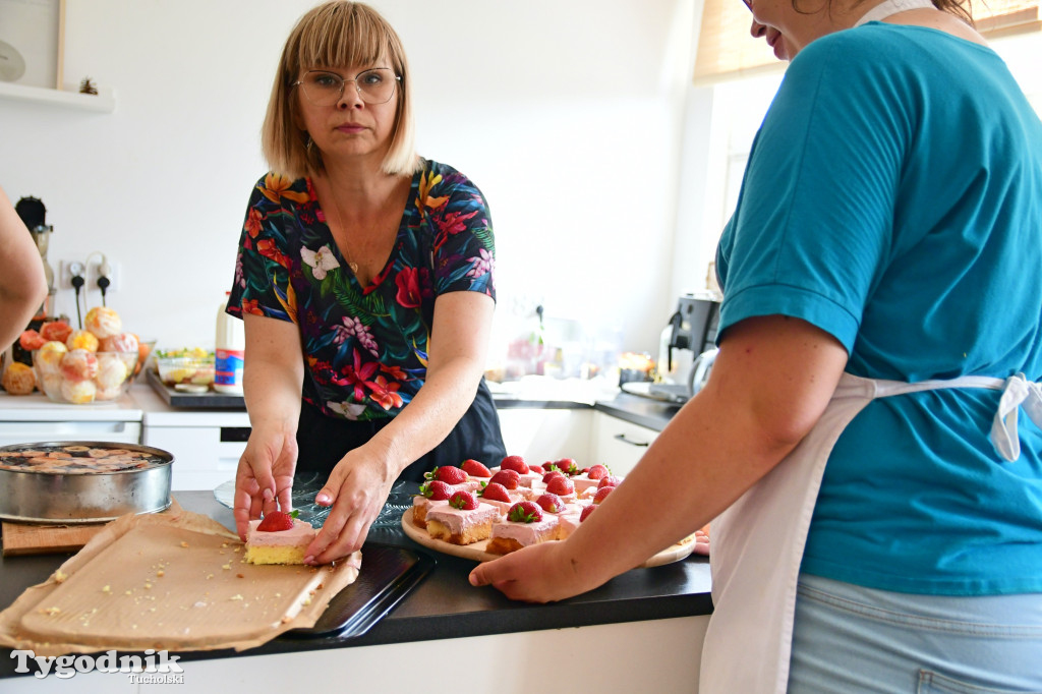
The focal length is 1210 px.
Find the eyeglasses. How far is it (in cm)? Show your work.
Position in the image: (335, 85)
Edge pixels: (293, 85), (400, 80)
Apparent size = √((400 − 293)² + (85 − 80)²) = 107 px
True size ≈ 14.5 cm
Depth = focal length × true size ÷ apparent size = 1210 × 14.5 ÷ 107 = 164.0 cm
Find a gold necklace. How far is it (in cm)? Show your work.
Position in the image: (345, 240)
Edge pixels: (334, 200), (355, 275)
Apparent size = √((355 − 334)² + (275 − 200)²) = 78 px
True size ≈ 11.0 cm
Depth = focal length × true size ÷ apparent size = 1210 × 11.0 ÷ 78 = 170.6 cm
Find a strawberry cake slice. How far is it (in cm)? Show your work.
Position in the image: (462, 519)
Edge pixels: (427, 524), (498, 515)
Apparent size = √((498 − 427)² + (524 − 515)²) = 72 px
True size ≈ 8.2 cm
Depth = focal length × true size ÷ apparent size = 1210 × 8.2 ÷ 72 = 137.8 cm
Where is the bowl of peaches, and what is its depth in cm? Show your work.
Position in the image: (85, 358)
Edge pixels: (33, 362), (150, 352)
Apparent size = √((150 − 33)² + (362 − 352)²) = 117 px
True size ≈ 24.2 cm
Depth = focal length × true size ÷ apparent size = 1210 × 24.2 ÷ 117 = 250.3 cm
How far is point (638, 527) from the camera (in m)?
1.15
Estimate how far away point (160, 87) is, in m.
2.92
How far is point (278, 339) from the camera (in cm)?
169.7
